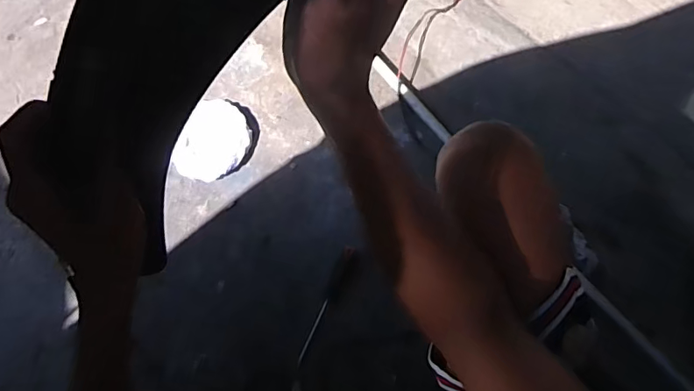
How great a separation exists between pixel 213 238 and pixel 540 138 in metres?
0.651

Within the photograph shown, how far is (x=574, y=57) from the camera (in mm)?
963

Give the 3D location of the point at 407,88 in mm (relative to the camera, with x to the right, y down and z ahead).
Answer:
(124, -218, 1030)

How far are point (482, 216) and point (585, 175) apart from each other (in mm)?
617

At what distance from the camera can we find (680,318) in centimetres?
92.2

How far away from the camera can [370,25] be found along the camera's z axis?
0.256m

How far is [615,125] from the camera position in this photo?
0.971m

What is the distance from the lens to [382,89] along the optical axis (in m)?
1.046

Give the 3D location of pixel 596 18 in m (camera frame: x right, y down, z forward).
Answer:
(0.534, -0.378, 1.084)

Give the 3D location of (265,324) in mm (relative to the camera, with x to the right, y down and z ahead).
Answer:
(-147, 232, 910)

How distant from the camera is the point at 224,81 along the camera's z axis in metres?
1.044

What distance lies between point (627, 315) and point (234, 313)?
72.5 cm

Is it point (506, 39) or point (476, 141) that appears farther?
point (506, 39)

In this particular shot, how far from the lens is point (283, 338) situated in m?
0.904

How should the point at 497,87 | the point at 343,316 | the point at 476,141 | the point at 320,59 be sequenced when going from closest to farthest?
the point at 320,59
the point at 476,141
the point at 343,316
the point at 497,87

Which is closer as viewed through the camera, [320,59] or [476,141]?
[320,59]

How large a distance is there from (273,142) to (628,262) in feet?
2.352

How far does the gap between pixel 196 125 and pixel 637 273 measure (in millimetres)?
886

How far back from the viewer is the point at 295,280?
3.059 ft

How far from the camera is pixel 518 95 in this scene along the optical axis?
1.000m

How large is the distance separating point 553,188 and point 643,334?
0.308m

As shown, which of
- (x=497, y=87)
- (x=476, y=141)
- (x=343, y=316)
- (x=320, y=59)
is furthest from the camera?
(x=497, y=87)
